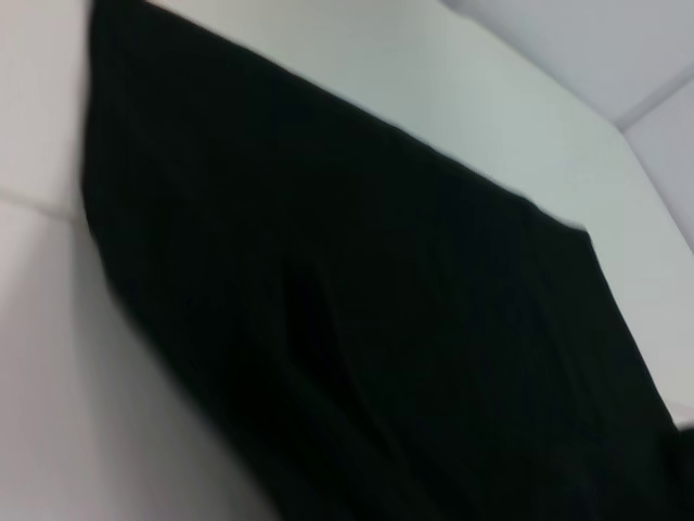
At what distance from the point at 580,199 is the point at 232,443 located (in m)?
0.596

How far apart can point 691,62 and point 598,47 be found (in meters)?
0.158

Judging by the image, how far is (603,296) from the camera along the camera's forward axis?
2.051ft

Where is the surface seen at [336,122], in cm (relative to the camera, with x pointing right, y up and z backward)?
(-0.2, 10.6, -48.9)

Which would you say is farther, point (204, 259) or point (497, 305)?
point (497, 305)

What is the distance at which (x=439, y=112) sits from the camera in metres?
0.633

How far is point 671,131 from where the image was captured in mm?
1030

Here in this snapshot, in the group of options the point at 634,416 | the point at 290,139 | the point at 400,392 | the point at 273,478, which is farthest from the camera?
the point at 634,416

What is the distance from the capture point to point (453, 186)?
0.553m

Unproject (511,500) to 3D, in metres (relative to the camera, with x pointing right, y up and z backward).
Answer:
(0.095, -0.131, -0.370)

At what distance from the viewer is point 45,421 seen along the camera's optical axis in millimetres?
234

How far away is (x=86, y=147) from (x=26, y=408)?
0.455 feet

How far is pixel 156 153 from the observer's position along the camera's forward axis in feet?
1.135

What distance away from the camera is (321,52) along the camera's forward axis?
54.5 cm

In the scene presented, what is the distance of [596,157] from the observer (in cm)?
90.2

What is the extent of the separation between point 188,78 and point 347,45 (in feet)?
0.741

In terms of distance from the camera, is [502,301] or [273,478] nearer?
[273,478]
